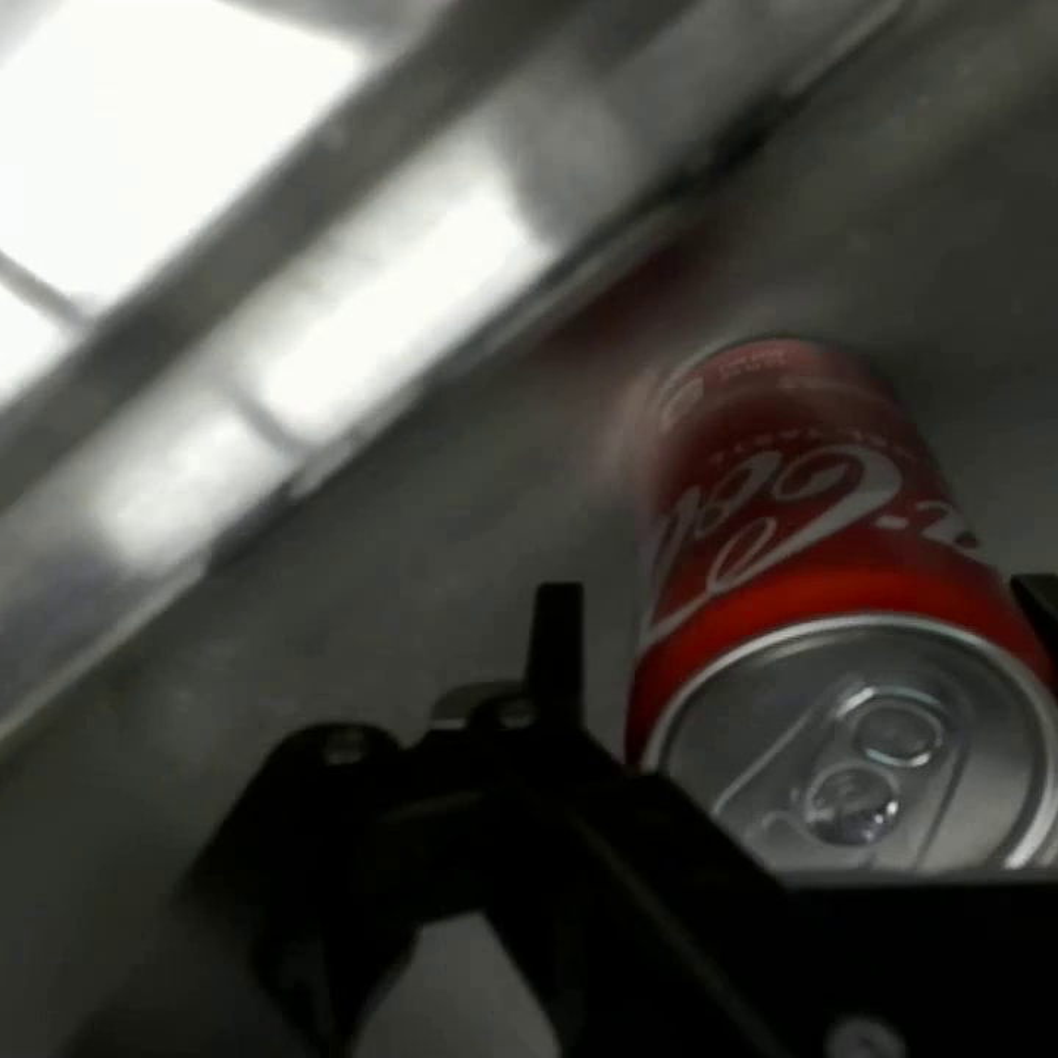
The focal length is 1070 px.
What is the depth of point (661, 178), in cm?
8.7
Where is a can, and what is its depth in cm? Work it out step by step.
Location: (810, 515)
Endpoints: (650, 606), (1017, 606)
Span in the image = 1017 - 650 = 367 px
True span ≈ 4.7 cm
Depth = focal length · true span / span in the image = 1070 · 4.7 / 367 = 13.7 cm
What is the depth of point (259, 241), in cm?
8.5
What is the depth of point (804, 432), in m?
0.169
